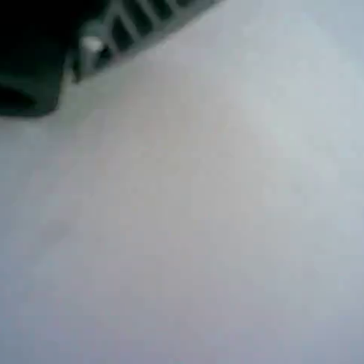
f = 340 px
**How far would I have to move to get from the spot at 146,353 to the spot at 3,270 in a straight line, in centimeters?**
7.5 centimeters

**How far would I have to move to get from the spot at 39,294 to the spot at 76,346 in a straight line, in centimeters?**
3.0 centimeters

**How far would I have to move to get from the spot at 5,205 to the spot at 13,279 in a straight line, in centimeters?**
3.5 centimeters

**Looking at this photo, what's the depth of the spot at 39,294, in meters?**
0.157 meters

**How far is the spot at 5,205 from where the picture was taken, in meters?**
0.151 meters

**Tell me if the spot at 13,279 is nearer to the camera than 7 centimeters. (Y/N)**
N

